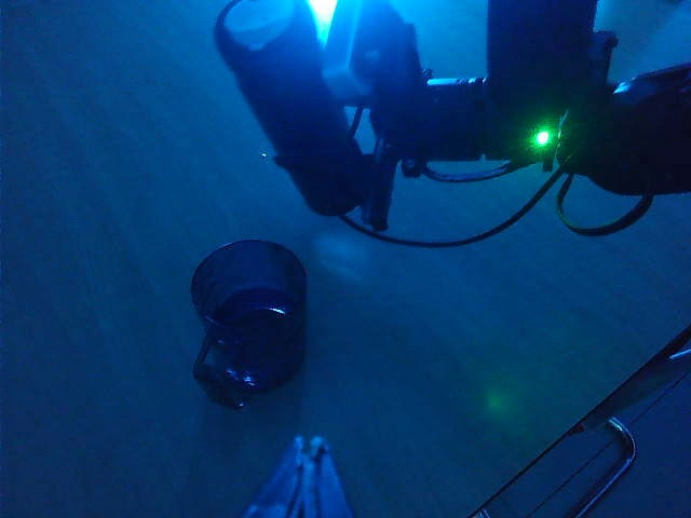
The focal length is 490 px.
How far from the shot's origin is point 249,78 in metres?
0.303

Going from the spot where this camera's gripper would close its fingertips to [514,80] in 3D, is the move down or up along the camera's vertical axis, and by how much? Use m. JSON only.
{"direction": "up", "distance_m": 0.149}

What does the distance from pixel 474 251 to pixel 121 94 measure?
48.4cm

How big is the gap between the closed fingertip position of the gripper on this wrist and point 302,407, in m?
0.298

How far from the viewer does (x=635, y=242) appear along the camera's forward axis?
1.667ft

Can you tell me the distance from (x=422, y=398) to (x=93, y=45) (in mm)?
669

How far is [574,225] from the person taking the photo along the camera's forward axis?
0.518 meters

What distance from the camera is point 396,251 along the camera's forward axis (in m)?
0.485

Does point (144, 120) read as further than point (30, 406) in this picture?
Yes

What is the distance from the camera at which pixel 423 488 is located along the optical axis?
347mm

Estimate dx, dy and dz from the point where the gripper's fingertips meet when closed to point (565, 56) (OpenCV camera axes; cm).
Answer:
(13.2, -15.7, 19.3)

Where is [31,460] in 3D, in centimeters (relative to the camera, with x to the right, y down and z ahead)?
(-22.9, 14.2, 34.8)

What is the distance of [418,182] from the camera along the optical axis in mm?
551

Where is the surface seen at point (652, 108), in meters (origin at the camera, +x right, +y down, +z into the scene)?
(0.178, -0.091, 0.294)

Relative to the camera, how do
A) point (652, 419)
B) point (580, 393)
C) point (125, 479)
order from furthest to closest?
1. point (652, 419)
2. point (580, 393)
3. point (125, 479)

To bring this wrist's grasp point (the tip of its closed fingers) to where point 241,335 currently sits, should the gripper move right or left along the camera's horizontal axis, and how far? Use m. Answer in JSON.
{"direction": "left", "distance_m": 0.065}

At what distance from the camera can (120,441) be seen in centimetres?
35.9

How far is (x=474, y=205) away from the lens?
532mm

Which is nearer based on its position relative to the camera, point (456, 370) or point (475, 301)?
point (456, 370)

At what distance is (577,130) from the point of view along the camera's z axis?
32.2cm

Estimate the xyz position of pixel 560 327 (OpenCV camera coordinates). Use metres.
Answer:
(0.183, 0.060, 0.437)

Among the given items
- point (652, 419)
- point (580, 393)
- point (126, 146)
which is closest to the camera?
point (580, 393)

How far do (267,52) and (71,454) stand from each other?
0.308 m

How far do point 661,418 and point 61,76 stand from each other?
1.478m

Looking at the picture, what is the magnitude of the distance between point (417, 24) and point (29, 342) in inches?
27.14

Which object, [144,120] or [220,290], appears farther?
[144,120]

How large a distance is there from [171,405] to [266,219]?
0.674 ft
